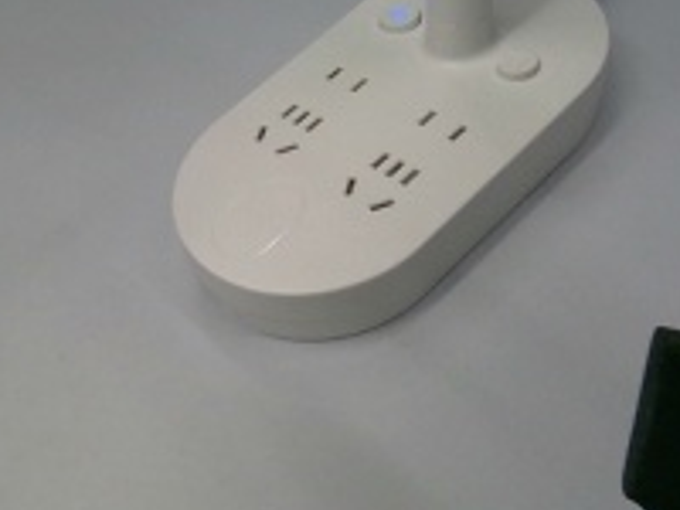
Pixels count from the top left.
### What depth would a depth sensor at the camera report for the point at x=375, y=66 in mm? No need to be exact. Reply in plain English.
From the look of it, the point at x=375, y=66 is 288 mm from the camera.

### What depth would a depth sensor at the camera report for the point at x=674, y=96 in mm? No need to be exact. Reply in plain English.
The point at x=674, y=96 lies at roughly 301 mm from the camera.

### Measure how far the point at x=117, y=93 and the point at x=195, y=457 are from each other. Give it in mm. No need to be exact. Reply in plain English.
The distance separating the point at x=117, y=93 and the point at x=195, y=457 is roughly 194 mm.

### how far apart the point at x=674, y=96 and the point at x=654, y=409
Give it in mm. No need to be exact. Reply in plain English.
Measured point to point, the point at x=674, y=96 and the point at x=654, y=409 are 235 mm apart.

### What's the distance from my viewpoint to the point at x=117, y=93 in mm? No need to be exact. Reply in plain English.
The point at x=117, y=93 sits 349 mm from the camera.

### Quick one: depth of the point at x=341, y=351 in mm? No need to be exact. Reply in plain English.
The image puts the point at x=341, y=351 at a depth of 252 mm.

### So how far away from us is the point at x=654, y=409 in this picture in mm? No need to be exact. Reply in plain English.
The range from the camera to the point at x=654, y=409 is 95 mm.

